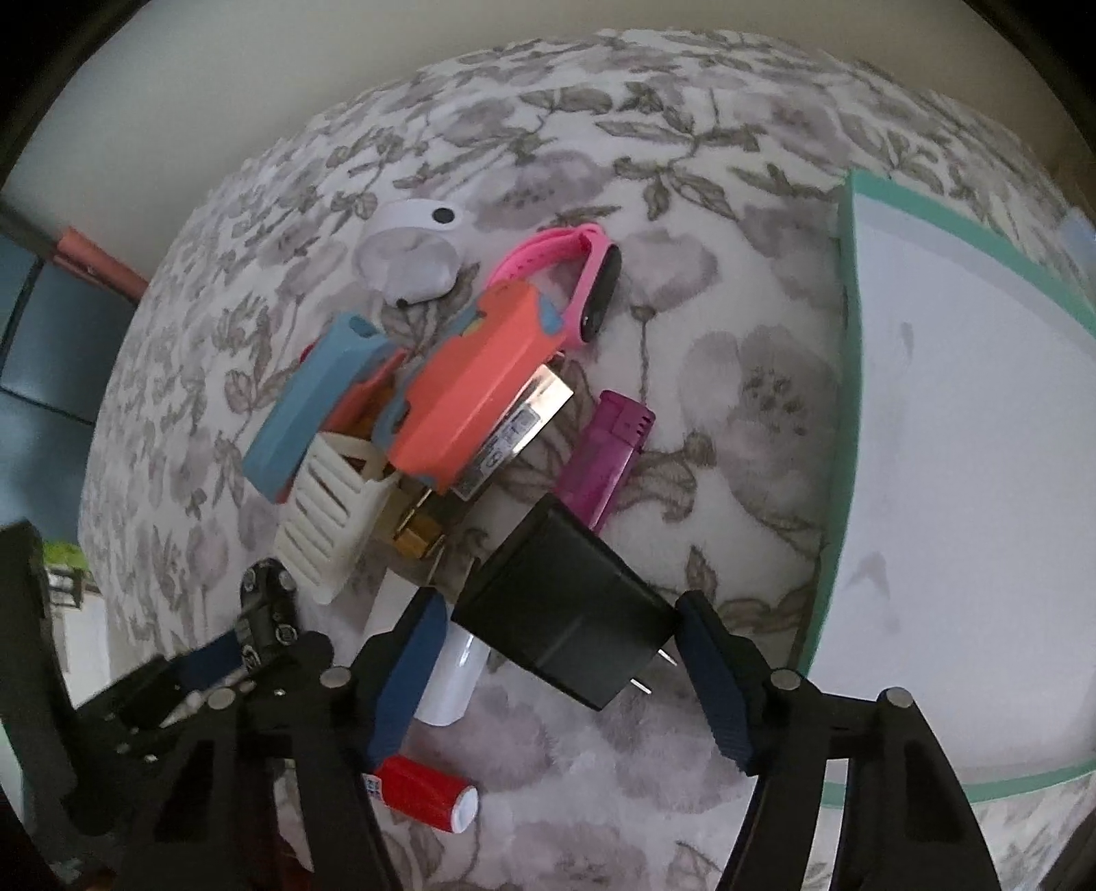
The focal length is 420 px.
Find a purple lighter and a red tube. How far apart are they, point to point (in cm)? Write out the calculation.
Purple lighter: at (607, 453), depth ≈ 13.7 cm
Red tube: at (425, 789), depth ≈ 12.2 cm
Offset in the image plane ≈ 14.0 cm
Depth offset = 13.7 - 12.2 = 1.5 cm
Distance = sqrt(offset in the image plane^2 + depth offset^2) = sqrt(14.0^2 + 1.5^2) = 14.1 cm
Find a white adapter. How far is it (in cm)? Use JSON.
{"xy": [453, 679], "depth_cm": 12.3}
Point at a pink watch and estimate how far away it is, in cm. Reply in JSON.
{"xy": [549, 254], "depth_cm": 16.1}
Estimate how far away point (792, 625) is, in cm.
11.9
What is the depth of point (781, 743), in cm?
5.6
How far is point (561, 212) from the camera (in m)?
0.175
